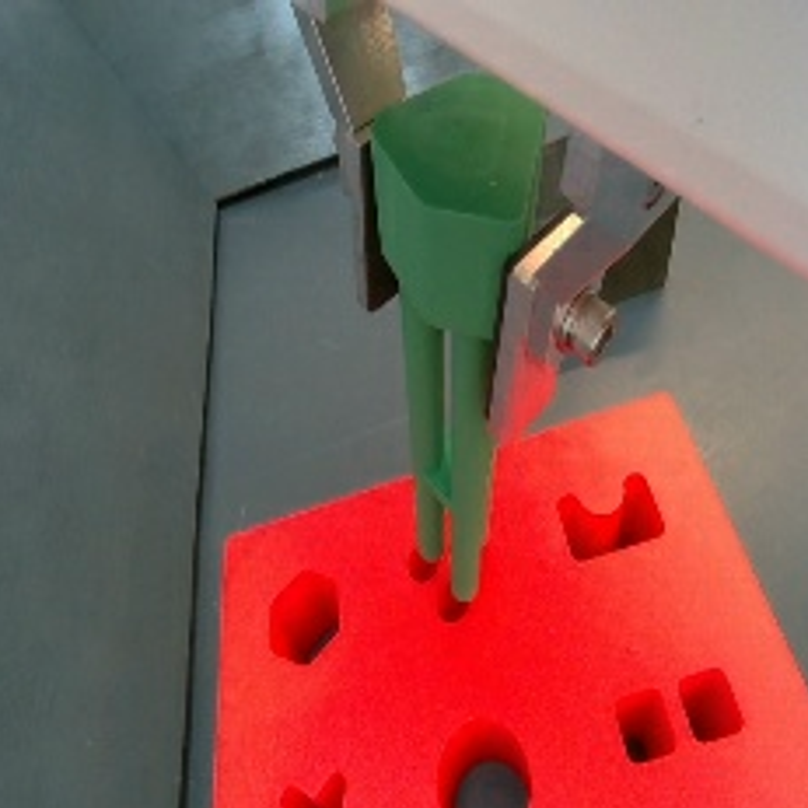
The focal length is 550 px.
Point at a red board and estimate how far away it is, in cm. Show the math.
Pixel: (620, 648)
Opposite edges: (222, 645), (785, 645)
Size in the image = 785 - 222 = 563 px
Physical size: about 23.4 cm
Distance = focal length * physical size / size in the image = 550 * 23.4 / 563 = 22.9 cm
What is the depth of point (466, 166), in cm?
12.2
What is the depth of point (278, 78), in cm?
49.8
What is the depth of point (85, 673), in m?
0.264
